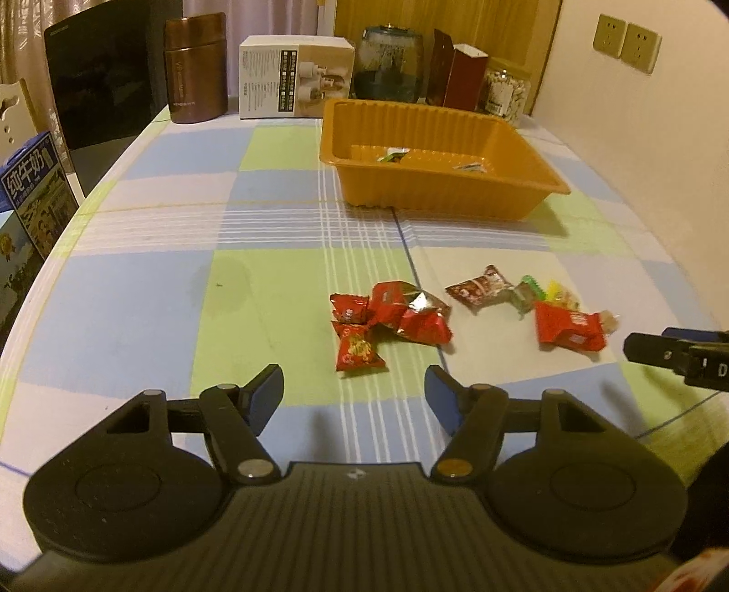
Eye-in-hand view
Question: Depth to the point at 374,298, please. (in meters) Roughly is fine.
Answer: 0.25 m.

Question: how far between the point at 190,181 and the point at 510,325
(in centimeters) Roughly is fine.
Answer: 37 cm.

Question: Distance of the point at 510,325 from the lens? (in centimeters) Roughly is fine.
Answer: 26 cm.

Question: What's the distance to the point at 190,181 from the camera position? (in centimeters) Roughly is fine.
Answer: 36 cm.

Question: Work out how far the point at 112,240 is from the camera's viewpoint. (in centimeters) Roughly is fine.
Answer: 28 cm.

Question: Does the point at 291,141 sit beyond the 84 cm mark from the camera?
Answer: Nope.

